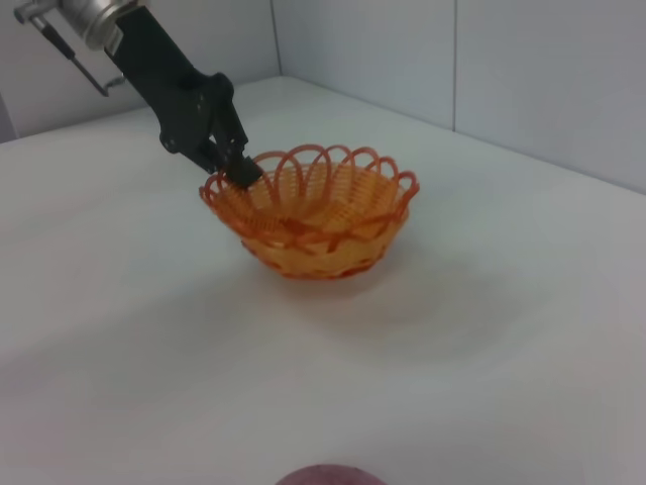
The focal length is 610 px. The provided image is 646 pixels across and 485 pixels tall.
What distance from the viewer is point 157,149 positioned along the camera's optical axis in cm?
73.6

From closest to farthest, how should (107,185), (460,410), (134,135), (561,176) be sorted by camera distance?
(460,410) → (561,176) → (107,185) → (134,135)

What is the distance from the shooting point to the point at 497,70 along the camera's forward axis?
1.988ft

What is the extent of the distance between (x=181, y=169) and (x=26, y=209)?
0.514ft

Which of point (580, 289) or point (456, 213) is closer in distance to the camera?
point (580, 289)

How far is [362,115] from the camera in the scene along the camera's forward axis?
2.538ft

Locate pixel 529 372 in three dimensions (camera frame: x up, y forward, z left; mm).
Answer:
(-70, 336, -109)

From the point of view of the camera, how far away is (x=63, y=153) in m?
0.757

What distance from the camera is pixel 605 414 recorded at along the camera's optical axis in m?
0.305

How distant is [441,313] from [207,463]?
0.564ft

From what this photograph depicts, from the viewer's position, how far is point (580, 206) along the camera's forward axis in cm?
50.0

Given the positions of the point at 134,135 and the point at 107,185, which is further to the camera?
the point at 134,135

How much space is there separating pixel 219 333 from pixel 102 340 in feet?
0.256

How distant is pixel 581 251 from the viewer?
441 mm

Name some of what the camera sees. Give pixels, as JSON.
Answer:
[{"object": "peach", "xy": [328, 475]}]

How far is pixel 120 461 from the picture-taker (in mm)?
307

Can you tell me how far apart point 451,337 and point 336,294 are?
90 millimetres

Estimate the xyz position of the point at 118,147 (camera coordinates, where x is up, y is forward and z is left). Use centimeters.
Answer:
(11.9, 75.7, 26.0)
